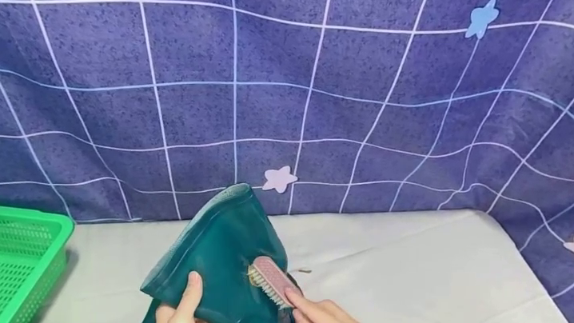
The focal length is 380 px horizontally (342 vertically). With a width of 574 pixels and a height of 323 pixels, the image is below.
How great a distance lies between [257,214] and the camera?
0.47 metres

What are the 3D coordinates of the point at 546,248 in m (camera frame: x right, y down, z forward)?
(0.453, 0.168, 0.662)

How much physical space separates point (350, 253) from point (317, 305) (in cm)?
25.8

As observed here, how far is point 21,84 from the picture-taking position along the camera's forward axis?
49.6 centimetres

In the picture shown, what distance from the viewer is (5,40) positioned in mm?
423

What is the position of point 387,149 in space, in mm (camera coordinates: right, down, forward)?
(163, -21, 622)

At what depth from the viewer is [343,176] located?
26.68 inches

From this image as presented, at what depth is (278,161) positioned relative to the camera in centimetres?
63.8

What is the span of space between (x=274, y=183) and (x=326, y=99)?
7.93 inches

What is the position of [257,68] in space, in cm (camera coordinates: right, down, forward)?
(-3.9, -13.6, 50.9)

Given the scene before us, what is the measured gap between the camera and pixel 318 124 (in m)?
0.59

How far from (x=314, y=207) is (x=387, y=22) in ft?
1.33

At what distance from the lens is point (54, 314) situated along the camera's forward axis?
1.848 ft

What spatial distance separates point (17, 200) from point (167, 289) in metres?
0.42

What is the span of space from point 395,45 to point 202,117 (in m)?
0.28

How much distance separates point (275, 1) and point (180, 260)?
32.5 cm

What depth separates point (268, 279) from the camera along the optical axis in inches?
17.81

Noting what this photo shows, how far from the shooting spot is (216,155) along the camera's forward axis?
0.60 metres
